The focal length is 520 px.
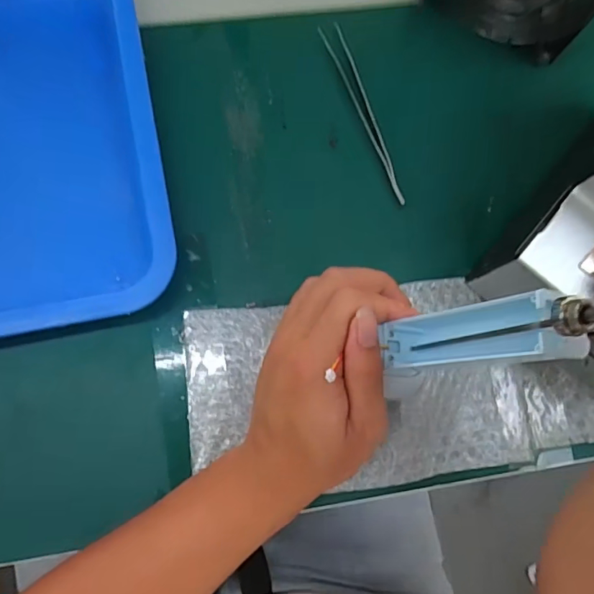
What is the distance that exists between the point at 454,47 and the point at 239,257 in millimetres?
244

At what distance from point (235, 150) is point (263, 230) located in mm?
59

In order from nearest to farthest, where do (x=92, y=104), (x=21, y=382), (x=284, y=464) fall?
1. (x=284, y=464)
2. (x=21, y=382)
3. (x=92, y=104)

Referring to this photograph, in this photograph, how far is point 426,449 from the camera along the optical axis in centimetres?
32.7

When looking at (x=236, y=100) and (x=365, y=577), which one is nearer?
(x=236, y=100)

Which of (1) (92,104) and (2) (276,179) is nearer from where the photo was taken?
(2) (276,179)

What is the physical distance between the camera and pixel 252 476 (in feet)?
0.916

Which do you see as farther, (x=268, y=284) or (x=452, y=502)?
(x=452, y=502)

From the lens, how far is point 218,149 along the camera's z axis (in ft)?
1.166

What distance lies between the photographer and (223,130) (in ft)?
1.175

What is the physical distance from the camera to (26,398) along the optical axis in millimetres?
322

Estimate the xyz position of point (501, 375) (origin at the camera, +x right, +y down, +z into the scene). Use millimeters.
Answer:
(136, 52, 343)

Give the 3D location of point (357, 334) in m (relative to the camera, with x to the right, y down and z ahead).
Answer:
(0.030, 0.019, 0.254)

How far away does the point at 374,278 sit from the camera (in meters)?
0.285

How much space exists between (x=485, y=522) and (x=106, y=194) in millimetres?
477

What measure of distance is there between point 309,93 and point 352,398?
228mm

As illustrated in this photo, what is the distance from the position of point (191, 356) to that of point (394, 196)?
0.576ft

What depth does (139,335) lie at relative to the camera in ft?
1.102

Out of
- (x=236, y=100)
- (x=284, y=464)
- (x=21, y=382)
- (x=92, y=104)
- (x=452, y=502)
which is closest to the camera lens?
(x=284, y=464)

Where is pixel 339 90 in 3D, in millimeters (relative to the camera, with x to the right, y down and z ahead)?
(30, -149, 371)

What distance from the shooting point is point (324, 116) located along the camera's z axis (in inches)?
14.51

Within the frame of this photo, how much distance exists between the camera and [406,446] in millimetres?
322

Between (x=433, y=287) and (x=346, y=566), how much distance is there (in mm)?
262
